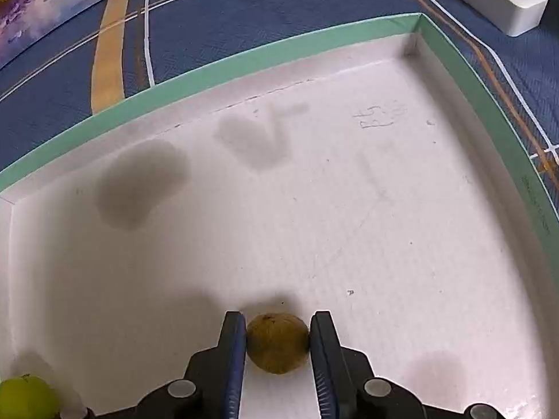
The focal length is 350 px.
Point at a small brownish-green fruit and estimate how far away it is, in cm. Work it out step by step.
Position in the image: (277, 342)
Edge pixels: (277, 312), (277, 375)
Apparent span = 375 - 312 = 63 px
True span ≈ 2.4 cm
Depth = focal length * true span / apparent span = 350 * 2.4 / 63 = 13.3 cm
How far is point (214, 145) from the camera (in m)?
0.178
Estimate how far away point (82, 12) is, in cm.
27.0
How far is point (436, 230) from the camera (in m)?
0.143
